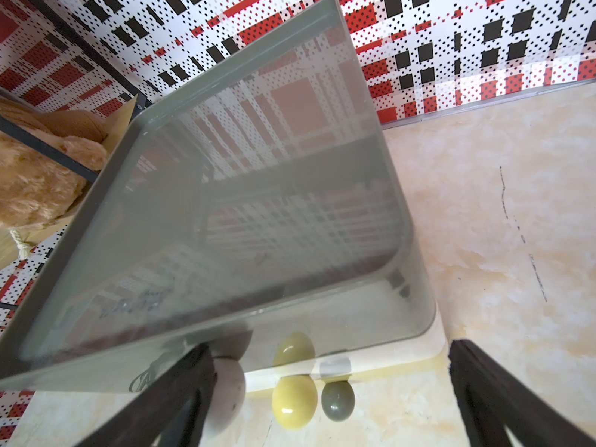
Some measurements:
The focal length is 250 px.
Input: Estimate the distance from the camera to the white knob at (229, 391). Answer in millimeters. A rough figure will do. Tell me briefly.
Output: It's about 95 millimetres away.
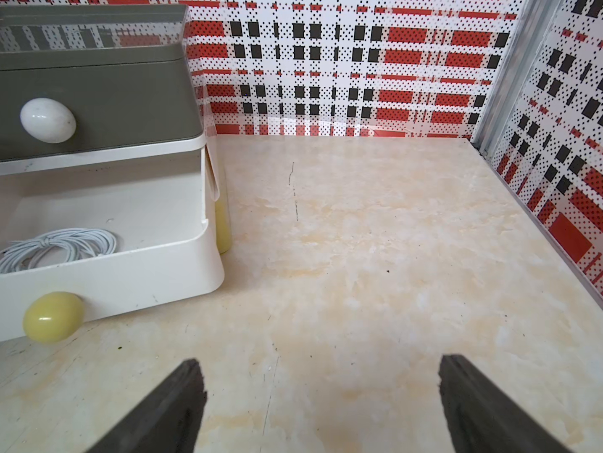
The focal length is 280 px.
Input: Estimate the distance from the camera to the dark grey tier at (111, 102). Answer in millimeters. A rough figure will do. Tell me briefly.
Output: It's about 219 millimetres away.
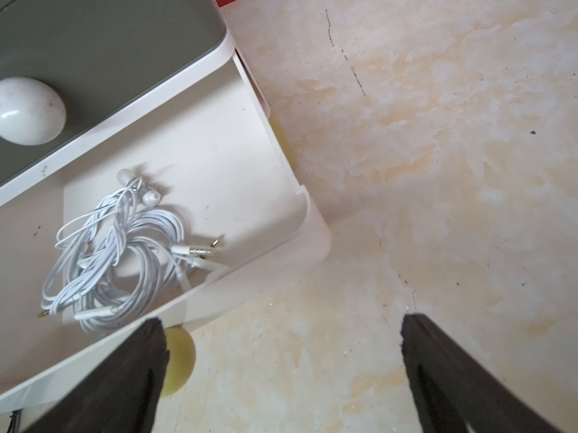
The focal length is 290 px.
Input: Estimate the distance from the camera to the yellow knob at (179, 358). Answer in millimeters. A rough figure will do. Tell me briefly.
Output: It's about 137 millimetres away.
